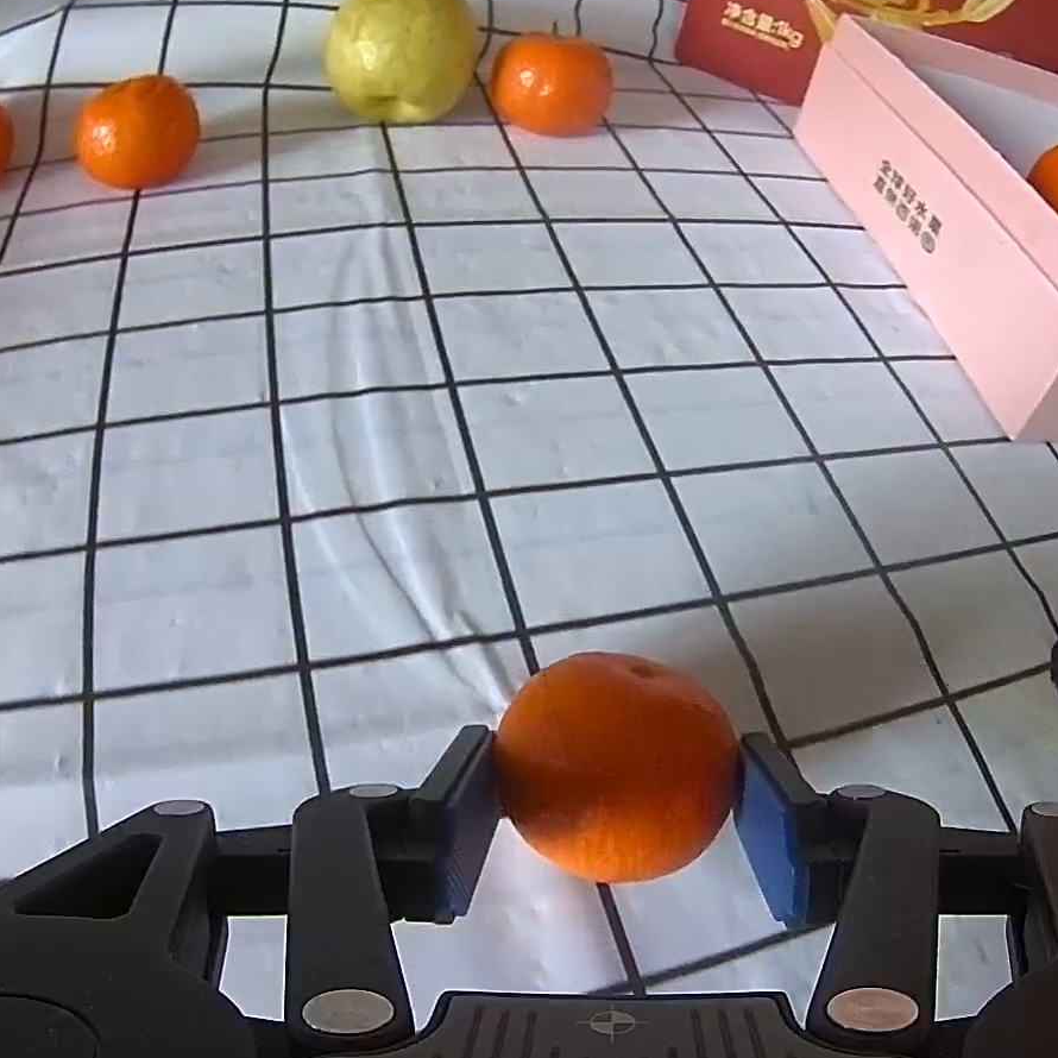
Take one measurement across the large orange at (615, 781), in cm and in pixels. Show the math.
Real span ≈ 3.7 cm
Endpoints: (615, 654), (615, 881)
Span in the image = 881 - 654 = 227 px
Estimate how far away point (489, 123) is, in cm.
33.6
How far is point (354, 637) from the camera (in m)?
0.18
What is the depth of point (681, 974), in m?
0.15
